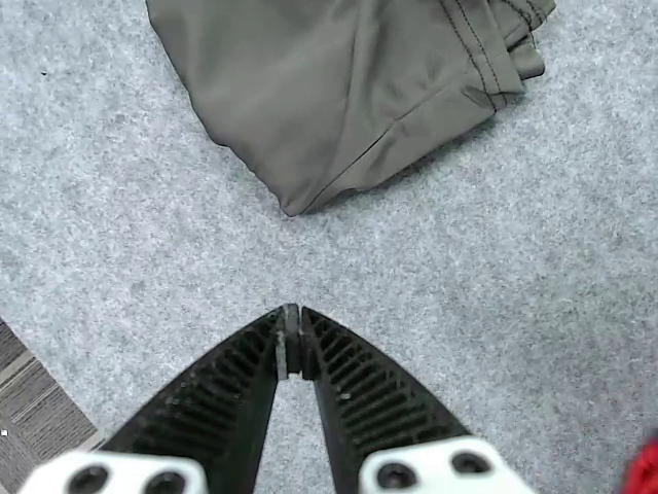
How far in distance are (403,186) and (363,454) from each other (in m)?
0.208

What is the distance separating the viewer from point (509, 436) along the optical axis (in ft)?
0.906

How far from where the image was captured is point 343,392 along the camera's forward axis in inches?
3.83

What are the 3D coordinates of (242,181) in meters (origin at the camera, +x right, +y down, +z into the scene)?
(-0.045, -0.037, 0.283)

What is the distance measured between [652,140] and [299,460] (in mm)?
275

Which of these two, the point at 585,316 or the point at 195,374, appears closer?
the point at 195,374

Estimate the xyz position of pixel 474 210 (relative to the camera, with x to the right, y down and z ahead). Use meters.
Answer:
(0.091, -0.019, 0.269)

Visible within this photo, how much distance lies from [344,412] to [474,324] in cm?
20.4

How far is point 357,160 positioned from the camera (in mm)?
250

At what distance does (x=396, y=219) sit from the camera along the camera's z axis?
0.902ft

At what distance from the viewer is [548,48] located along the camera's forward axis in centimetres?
25.8

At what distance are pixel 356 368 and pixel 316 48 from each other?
18.9cm

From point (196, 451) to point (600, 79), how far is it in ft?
0.909

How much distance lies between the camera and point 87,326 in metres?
0.300

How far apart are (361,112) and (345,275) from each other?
95 millimetres

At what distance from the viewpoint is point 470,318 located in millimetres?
275

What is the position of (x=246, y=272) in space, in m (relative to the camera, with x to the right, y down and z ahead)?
(-0.043, 0.018, 0.287)

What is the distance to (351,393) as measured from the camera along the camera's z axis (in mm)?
97

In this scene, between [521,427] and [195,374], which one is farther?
[521,427]

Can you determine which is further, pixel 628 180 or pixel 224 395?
pixel 628 180

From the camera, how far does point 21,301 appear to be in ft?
0.991
